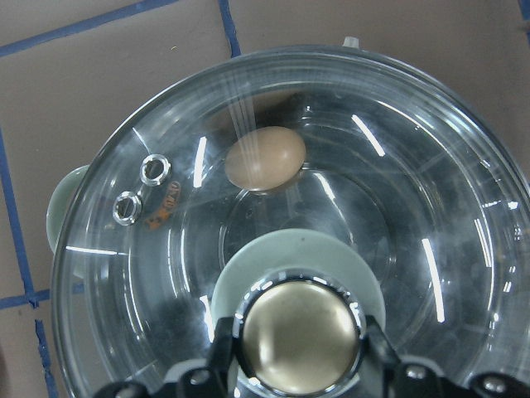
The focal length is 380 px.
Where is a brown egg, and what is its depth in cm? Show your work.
Position in the image: (267, 157)
Endpoints: (225, 172), (304, 145)
Apparent size = sqrt((304 - 225)^2 + (172 - 145)^2) = 83 px
True size ≈ 5.7 cm
Distance = focal length * true size / apparent size = 380 * 5.7 / 83 = 26.1 cm
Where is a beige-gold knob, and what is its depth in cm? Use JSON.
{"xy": [301, 337], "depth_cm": 13.6}
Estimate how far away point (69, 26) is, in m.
0.358
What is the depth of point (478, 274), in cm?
21.1
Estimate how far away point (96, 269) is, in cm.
21.5
